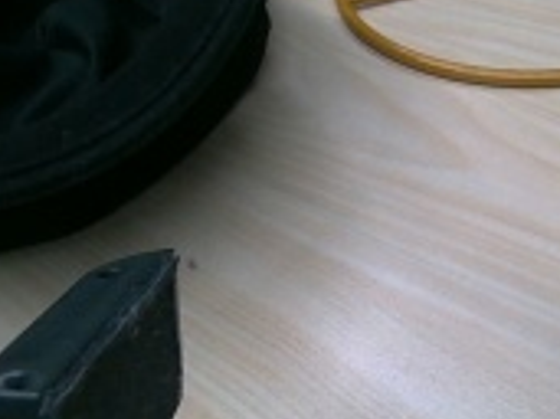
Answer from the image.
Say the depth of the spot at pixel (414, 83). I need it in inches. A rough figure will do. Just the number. 10
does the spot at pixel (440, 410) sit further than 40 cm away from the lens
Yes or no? no
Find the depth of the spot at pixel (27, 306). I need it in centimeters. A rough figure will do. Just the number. 21
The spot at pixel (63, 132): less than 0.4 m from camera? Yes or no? yes
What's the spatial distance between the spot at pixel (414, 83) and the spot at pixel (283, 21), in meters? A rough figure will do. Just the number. 0.07
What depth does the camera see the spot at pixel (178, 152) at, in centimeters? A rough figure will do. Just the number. 24
